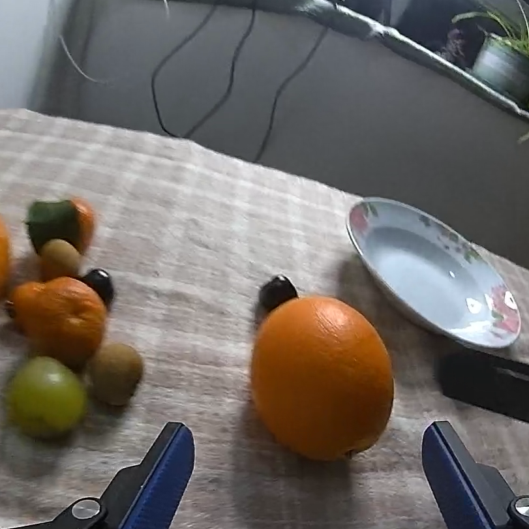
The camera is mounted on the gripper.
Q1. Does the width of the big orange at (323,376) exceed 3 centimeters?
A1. yes

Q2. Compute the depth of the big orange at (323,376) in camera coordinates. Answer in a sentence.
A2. The distance between the lens and the big orange at (323,376) is 15.5 centimeters.

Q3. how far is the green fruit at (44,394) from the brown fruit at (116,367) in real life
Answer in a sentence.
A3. The distance of the brown fruit at (116,367) from the green fruit at (44,394) is about 3.5 centimeters.

